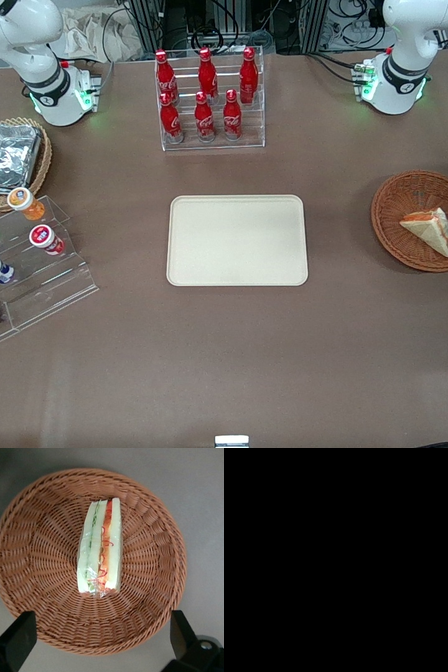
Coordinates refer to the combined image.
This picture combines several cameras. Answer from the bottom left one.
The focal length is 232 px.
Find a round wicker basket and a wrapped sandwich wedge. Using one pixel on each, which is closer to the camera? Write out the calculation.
Round wicker basket: at (30, 573), depth ≈ 40.0 cm
Wrapped sandwich wedge: at (99, 547), depth ≈ 29.6 cm
Depths: 29.6 < 40.0
Closer: wrapped sandwich wedge
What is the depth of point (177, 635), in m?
0.129
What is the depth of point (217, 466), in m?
0.367
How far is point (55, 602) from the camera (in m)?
0.406
